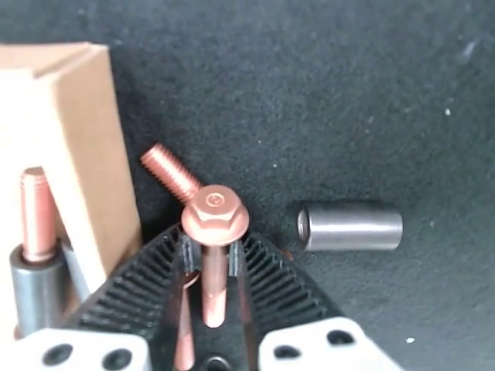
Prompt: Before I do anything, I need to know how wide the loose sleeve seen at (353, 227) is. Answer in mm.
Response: 17 millimetres wide.

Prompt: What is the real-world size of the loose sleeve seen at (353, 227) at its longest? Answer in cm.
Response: Approximately 3.5 centimetres.

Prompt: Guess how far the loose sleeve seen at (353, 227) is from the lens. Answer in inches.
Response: Maybe 4.6 inches.

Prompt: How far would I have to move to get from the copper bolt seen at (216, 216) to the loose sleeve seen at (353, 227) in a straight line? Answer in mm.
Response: 47 millimetres or so.

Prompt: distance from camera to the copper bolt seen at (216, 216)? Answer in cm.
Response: 10.4 centimetres from the camera.

